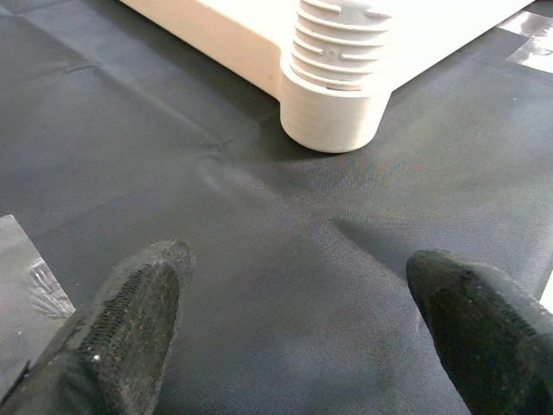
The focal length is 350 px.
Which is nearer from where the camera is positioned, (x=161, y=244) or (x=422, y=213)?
(x=161, y=244)

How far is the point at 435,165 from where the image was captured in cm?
18.9

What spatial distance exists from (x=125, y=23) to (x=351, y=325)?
293mm

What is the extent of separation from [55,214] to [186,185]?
61mm

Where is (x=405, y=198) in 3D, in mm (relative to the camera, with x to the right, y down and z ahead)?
(63, -5, 173)

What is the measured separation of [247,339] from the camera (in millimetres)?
128

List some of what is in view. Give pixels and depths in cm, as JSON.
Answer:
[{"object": "round corner socket", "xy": [332, 116], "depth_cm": 17.2}]

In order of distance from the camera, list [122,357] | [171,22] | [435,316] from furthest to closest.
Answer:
[171,22], [435,316], [122,357]

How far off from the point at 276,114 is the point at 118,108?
0.10 m

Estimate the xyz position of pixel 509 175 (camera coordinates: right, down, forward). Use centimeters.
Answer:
(12.3, -1.8, 18.6)

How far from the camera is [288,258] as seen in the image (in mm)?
150

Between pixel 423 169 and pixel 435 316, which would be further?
pixel 423 169

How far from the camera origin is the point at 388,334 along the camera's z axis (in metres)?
0.13

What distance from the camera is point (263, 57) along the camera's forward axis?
0.20 meters

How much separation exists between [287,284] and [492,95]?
19.8cm

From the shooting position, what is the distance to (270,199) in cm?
17.1

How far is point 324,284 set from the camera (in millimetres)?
143

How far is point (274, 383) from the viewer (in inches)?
4.69
